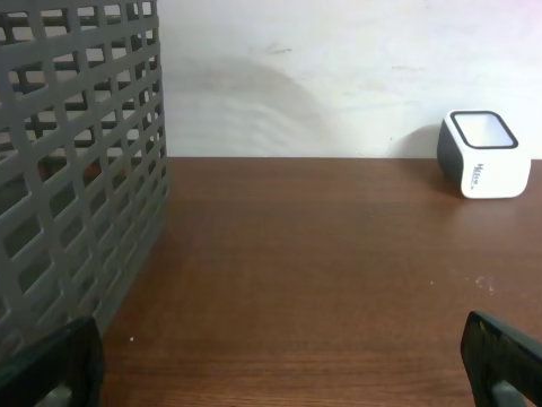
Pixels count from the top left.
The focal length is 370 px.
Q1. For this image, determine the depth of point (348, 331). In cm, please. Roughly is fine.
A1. It's roughly 30 centimeters from the lens.

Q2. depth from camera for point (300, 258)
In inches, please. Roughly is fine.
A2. About 15 inches from the camera.

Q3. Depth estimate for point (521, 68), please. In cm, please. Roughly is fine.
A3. 53 centimeters or so.

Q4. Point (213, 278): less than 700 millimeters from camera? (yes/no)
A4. Yes.

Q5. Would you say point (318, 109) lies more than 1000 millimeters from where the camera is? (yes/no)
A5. No.

